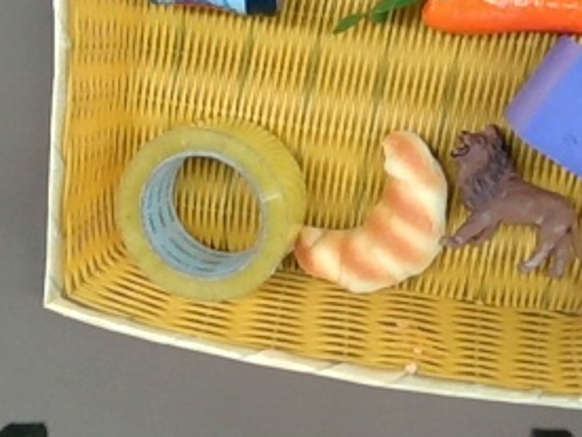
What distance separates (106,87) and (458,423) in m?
0.338

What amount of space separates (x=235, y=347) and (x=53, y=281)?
0.120 m

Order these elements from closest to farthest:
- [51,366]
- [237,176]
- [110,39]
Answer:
1. [110,39]
2. [237,176]
3. [51,366]

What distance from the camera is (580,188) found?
0.514 meters

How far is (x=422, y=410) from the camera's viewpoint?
0.593 m

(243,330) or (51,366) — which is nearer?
(243,330)

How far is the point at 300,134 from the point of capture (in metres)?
0.540

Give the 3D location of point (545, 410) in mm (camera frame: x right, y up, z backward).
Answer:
(181, -136, -579)

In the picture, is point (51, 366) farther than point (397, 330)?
Yes

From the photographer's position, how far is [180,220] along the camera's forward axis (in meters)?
0.571

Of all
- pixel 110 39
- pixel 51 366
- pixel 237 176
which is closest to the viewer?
pixel 110 39

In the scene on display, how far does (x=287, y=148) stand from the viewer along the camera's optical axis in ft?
1.780

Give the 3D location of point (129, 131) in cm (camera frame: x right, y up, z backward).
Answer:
(-10.8, 5.9, -55.6)

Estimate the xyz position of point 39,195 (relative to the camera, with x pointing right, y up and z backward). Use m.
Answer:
(-0.176, 0.017, -0.586)

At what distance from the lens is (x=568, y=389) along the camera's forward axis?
19.64 inches

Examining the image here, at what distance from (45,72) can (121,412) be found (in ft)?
0.844

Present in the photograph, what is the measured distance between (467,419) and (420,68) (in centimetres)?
25.5

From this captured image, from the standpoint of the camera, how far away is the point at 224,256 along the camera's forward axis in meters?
0.559

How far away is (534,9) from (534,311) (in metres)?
0.203

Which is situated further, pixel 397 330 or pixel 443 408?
pixel 443 408

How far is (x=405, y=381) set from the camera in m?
0.507

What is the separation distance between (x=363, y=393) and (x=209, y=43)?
27.0 centimetres

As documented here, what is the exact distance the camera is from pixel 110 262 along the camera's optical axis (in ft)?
1.843
